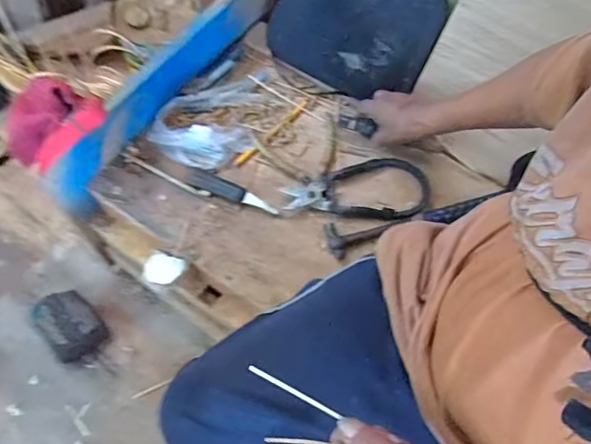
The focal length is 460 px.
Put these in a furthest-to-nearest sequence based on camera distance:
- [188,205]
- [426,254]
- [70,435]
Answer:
[70,435] > [188,205] > [426,254]

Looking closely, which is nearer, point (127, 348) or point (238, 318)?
point (238, 318)

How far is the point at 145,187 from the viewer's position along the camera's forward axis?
0.652m

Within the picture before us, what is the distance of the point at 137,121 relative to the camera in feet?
2.203

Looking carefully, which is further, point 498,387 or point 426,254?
point 426,254

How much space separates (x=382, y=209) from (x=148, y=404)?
0.516 m

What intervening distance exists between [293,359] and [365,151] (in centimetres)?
35.4

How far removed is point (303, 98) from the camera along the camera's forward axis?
2.438 ft

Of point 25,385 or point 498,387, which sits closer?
point 498,387

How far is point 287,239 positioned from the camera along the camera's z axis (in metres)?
0.640

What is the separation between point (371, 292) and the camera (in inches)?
20.73

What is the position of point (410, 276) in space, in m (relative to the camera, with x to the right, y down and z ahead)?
(0.121, 0.057, 0.487)

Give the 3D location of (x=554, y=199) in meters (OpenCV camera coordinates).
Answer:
(0.156, -0.013, 0.280)

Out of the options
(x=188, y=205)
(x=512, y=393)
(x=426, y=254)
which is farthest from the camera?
(x=188, y=205)

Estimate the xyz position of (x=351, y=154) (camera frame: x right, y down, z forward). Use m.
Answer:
(0.086, -0.103, 0.712)

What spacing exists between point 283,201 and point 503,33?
0.362 m

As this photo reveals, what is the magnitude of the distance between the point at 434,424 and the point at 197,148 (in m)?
0.463

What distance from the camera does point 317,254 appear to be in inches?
24.83

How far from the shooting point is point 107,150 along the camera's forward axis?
2.130 feet

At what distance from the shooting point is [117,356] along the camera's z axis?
828 millimetres

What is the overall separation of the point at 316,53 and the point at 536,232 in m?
0.495

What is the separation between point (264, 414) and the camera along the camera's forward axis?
1.525 ft

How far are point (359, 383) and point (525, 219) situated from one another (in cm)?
26.0
